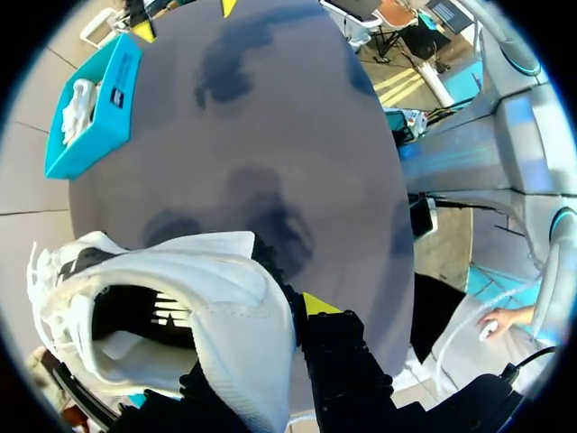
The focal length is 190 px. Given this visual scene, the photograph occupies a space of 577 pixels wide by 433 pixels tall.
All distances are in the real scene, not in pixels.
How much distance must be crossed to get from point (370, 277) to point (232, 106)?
502 mm

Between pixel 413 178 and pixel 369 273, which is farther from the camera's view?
pixel 413 178

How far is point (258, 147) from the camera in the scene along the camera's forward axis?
1.191 ft

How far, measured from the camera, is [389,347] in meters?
0.445

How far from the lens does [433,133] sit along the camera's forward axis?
53.8cm

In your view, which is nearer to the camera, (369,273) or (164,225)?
(164,225)

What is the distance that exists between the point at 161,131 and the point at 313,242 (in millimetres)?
426

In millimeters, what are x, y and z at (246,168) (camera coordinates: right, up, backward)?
(-81, 105, -363)

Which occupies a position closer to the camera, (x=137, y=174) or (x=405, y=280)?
(x=137, y=174)

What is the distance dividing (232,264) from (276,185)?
0.296 metres

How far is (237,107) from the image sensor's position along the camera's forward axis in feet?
1.151

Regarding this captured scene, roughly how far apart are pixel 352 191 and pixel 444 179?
471 millimetres

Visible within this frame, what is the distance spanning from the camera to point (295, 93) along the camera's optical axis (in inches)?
14.23

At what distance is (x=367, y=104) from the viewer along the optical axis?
38.1cm

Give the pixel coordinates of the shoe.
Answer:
[217, 308]

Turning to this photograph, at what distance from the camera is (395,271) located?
0.420 metres

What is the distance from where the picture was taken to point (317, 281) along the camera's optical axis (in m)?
0.396

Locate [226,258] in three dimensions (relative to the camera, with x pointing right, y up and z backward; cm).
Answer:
(-3.2, -2.0, -9.6)
